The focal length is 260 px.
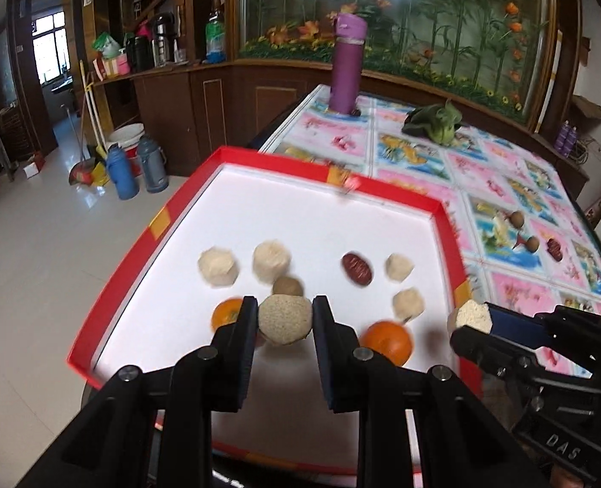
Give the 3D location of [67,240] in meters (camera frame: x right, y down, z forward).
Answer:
(-1.350, -0.010, 1.071)

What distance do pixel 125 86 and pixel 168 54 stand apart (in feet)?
1.63

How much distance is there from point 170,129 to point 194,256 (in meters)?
1.44

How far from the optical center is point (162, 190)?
1.41 m

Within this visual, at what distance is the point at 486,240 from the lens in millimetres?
261

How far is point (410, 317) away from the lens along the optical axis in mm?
174

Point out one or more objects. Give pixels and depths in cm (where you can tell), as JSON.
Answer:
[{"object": "red date", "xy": [356, 268], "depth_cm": 19.1}, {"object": "brown longan", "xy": [286, 285], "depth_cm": 16.5}, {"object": "green vegetable", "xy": [435, 122], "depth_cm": 40.5}, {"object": "red-rimmed white tray", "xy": [328, 173], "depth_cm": 26.2}, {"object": "floor", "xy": [21, 255]}, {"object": "purple bottle", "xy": [347, 65], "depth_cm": 41.3}]

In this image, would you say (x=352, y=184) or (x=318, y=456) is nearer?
(x=318, y=456)

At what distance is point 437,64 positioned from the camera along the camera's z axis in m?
0.97

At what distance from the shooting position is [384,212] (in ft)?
0.87

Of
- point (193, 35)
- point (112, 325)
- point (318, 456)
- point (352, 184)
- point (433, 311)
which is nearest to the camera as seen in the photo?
point (318, 456)

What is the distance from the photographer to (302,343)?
0.16 meters

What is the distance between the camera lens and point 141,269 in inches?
6.68

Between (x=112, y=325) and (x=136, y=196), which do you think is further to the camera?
(x=136, y=196)

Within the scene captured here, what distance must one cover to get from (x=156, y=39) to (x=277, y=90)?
0.86 meters

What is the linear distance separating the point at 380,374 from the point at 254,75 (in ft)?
4.65

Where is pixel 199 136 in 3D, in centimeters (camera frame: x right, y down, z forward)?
(-56.3, -60.9, 131.1)

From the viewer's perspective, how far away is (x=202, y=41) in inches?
40.39
